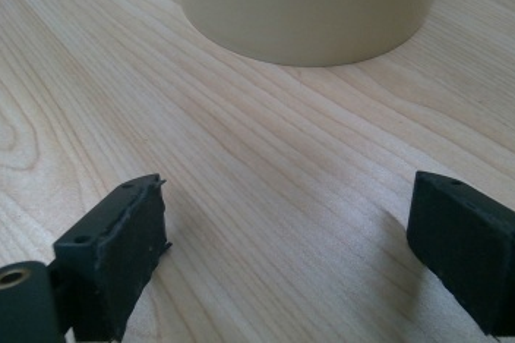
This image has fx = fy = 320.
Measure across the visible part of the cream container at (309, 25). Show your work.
Real span ≈ 10.1 cm
Edge pixels: (198, 29), (417, 29)
Span in pixels = 417 - 198 = 219 px
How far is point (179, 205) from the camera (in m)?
0.108
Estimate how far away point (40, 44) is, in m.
0.147
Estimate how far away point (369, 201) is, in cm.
10.9
